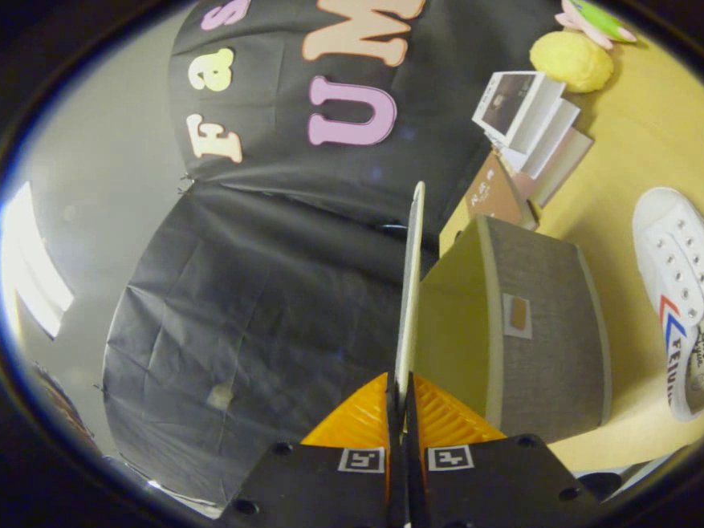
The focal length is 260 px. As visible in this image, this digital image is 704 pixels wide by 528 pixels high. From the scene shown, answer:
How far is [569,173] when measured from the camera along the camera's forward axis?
0.936 feet

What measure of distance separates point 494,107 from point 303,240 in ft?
3.049

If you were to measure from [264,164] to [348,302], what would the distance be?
826 mm

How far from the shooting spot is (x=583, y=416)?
0.130 meters

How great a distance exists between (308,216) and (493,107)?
90.5 centimetres

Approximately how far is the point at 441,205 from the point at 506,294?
2.976ft

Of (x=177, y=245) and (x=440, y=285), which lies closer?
(x=440, y=285)

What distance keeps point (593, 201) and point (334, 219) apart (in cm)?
99.6

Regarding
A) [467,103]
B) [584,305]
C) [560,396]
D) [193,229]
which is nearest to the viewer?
[560,396]

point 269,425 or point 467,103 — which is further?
point 269,425

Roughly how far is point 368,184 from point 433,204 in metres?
0.286

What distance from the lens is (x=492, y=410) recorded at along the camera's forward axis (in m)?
0.138

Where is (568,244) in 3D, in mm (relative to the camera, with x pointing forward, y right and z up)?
(256, 277, 33)

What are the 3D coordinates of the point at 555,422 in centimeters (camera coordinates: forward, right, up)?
(13.0, 16.2, -15.4)

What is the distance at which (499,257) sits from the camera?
213 mm

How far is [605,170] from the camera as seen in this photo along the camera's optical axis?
0.208 m

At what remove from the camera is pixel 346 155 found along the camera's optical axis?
3.139 feet

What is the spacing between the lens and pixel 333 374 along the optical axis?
0.819 m

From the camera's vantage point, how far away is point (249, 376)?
0.813m

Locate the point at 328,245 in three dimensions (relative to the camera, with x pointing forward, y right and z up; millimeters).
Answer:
(1115, -100, 92)

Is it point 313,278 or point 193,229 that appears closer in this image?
point 313,278

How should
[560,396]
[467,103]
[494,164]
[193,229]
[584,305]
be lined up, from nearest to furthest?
[560,396]
[584,305]
[494,164]
[467,103]
[193,229]

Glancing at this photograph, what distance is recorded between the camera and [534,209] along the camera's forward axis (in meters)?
0.380
